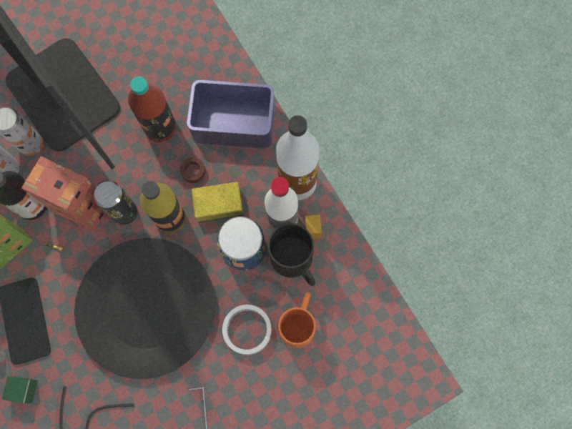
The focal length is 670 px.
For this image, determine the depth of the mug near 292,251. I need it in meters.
1.33 m.
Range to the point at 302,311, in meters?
1.24 m.
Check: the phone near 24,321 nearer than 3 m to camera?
Yes.
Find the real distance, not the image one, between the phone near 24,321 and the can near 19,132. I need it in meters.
0.36 m.
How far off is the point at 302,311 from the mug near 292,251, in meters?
0.14 m.
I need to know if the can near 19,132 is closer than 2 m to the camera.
Yes.
